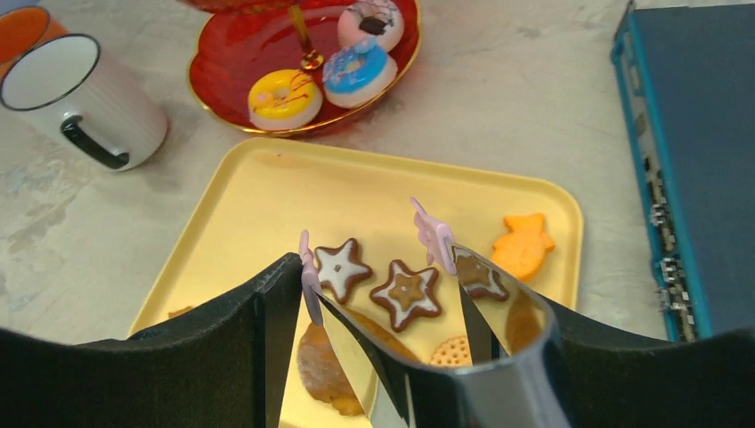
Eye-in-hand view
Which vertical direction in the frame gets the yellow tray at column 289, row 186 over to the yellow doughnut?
up
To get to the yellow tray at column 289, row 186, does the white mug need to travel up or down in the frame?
down
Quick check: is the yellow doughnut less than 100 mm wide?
yes
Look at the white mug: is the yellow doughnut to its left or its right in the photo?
right
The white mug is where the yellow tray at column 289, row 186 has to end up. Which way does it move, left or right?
left
